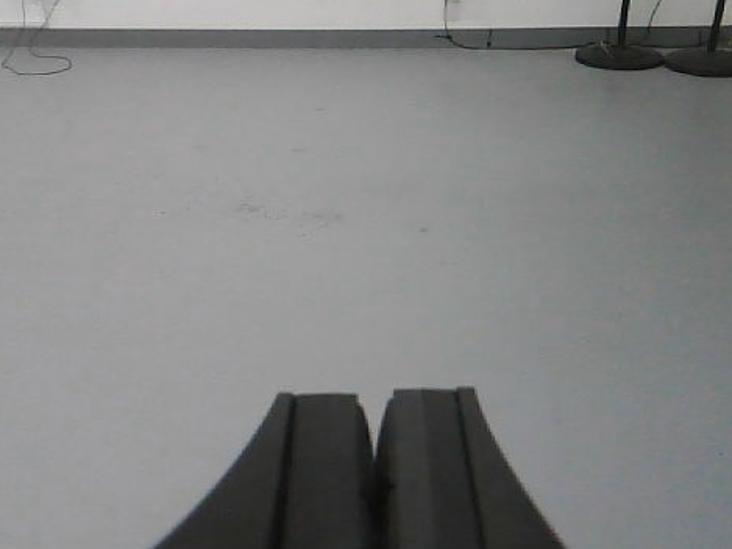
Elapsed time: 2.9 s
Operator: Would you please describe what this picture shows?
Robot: A mostly empty, lightly marked grey floor stretches towards a white wall, with two dark gripper fingers in the foreground and some thin cables and black stands at the far edge.
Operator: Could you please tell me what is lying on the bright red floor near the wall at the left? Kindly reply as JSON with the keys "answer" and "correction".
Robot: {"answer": "a thin, dark, looping cable", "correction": "the floor is grey, not bright red"}
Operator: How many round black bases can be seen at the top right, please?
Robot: There are two round black bases.
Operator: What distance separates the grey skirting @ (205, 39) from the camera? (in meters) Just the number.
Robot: 3.89
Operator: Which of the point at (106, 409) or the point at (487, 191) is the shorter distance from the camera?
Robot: point at (106, 409)
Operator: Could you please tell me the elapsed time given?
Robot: 2.9 s
